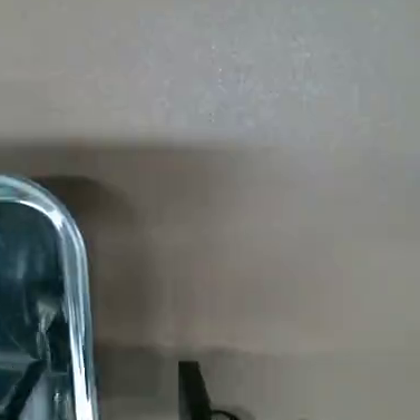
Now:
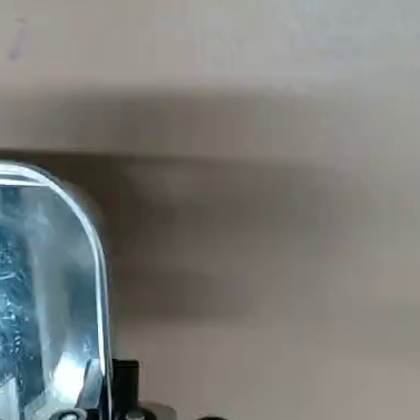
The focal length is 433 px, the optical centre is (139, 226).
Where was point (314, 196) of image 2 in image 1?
[210, 258]
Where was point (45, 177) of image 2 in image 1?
moved
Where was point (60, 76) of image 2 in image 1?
out of view
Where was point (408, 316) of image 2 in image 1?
[338, 408]
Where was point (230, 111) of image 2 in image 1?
[90, 147]
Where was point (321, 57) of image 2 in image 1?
[203, 75]
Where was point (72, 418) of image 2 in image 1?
on the gripper
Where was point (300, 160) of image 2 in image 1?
[187, 211]
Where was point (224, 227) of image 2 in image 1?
[94, 305]
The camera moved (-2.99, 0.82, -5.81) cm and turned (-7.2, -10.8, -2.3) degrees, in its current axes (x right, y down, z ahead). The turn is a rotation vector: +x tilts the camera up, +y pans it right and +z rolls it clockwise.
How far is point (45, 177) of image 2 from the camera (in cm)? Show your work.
Match in image 1: it moved, so can't triangulate
Estimated depth ~ 13.7 cm
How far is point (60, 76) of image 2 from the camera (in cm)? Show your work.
Match in image 1: out of view, so can't triangulate
Estimated depth ~ 21.4 cm
